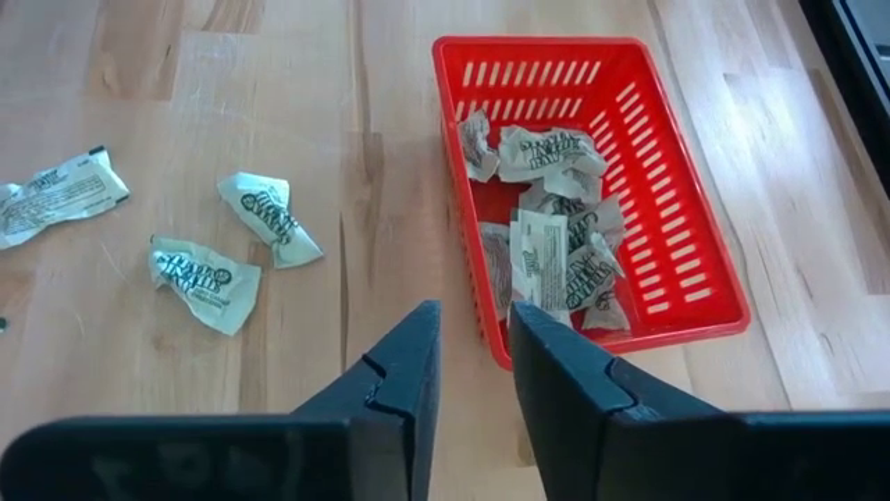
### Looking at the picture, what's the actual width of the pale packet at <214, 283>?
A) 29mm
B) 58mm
A

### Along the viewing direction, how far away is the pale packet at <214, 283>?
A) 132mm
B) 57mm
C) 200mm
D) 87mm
C

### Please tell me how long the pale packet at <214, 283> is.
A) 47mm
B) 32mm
A

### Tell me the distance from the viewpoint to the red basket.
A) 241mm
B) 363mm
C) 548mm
A

